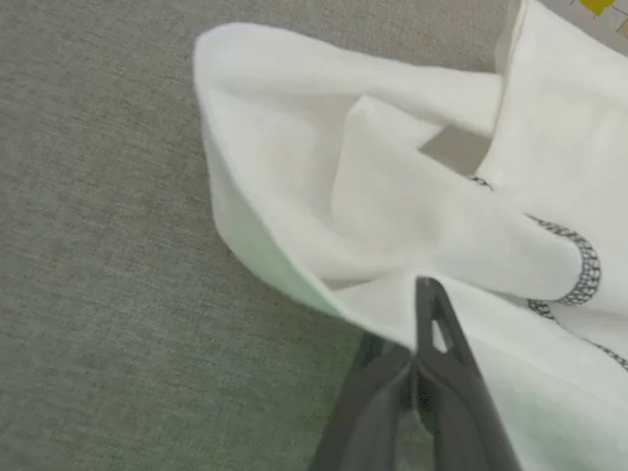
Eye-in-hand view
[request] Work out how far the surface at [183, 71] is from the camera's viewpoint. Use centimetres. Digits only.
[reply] 16
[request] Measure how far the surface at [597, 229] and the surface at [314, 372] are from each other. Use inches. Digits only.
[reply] 5
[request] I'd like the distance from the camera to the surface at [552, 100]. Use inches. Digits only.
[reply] 7
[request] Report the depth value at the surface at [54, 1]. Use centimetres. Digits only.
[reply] 17
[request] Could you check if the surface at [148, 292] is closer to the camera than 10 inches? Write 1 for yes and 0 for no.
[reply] 1
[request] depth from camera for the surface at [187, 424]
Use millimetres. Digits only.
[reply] 116
